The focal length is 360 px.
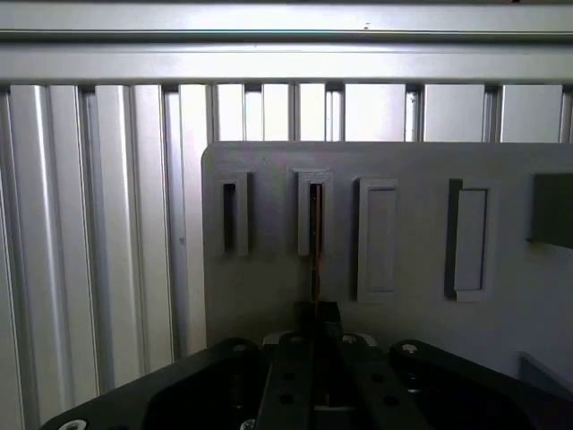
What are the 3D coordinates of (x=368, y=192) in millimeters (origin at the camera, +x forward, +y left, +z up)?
(161, -37, 12)

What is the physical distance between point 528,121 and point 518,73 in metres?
0.02

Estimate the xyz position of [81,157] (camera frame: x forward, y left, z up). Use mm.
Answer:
(171, 100, 30)

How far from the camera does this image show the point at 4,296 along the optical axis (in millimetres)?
177

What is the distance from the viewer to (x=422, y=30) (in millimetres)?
169

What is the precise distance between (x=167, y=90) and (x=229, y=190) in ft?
0.20

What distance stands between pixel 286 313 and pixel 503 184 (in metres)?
0.12

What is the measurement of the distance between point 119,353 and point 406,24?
0.22m

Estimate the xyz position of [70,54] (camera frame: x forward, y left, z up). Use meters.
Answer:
(0.167, 0.103, 0.078)

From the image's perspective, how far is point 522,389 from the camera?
0.09m

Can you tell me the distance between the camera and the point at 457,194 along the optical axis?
16.5 cm

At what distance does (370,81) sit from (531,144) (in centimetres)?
8.3

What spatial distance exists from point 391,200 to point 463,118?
0.06 m

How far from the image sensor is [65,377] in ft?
0.60

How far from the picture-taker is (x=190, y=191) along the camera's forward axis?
174 millimetres

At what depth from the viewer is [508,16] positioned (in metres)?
0.17

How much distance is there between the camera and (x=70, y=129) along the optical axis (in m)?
0.17

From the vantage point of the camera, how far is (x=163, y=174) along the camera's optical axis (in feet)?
0.57
